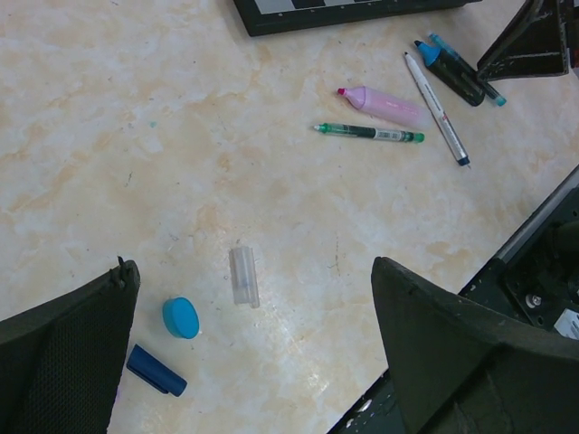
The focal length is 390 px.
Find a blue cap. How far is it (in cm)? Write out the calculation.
Position in the image: (180, 316)
Edges: (175, 298), (185, 338)
Apparent size = √((185 - 175)² + (338 - 298)²) = 41 px
Real size ≈ 2.5 cm
Distance = focal length × real size / apparent size = 390 × 2.5 / 41 = 23.8 cm
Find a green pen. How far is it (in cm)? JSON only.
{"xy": [329, 128], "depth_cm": 34.0}
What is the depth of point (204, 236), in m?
0.284
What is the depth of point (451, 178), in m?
0.390
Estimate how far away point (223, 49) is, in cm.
33.0
